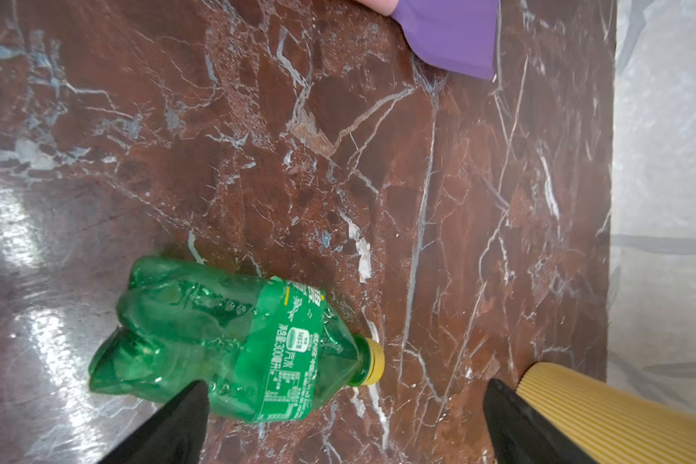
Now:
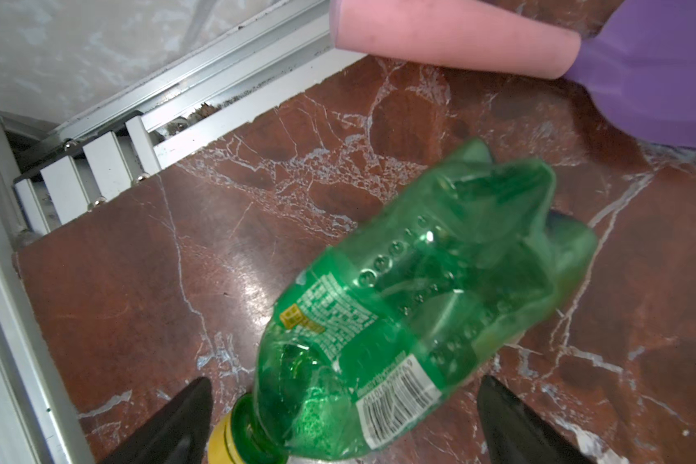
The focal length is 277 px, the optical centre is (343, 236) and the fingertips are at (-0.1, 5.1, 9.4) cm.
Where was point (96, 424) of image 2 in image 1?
out of view
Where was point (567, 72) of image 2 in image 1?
[392, 12]
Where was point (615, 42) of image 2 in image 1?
[418, 0]
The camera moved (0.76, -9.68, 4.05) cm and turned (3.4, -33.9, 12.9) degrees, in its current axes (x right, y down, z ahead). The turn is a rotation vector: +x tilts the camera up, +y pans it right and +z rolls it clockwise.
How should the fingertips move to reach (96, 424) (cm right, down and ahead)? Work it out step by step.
Match in image 1: out of view, so can't triangulate
Depth ≈ 14.5 cm
Right of the camera ≈ -13.0 cm
Down from the camera ≈ 9.2 cm
Offset = (right, down, depth) − fingertips = (-13.0, 9.2, 14.5) − (-0.1, 5.1, 9.4) = (-12.9, 4.1, 5.1) cm
Between the fingers? no
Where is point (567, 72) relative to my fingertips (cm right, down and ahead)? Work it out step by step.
Match in image 1: (392, 12)
Lens distortion: small, but non-square pixels can throw off triangulation
Depth ≈ 12.0 cm
Right of the camera ≈ 9.7 cm
Down from the camera ≈ -6.7 cm
Offset = (right, down, depth) − fingertips = (9.7, -6.7, 12.0) − (-0.1, 5.1, 9.4) = (9.8, -11.8, 2.6) cm
Between the fingers? no
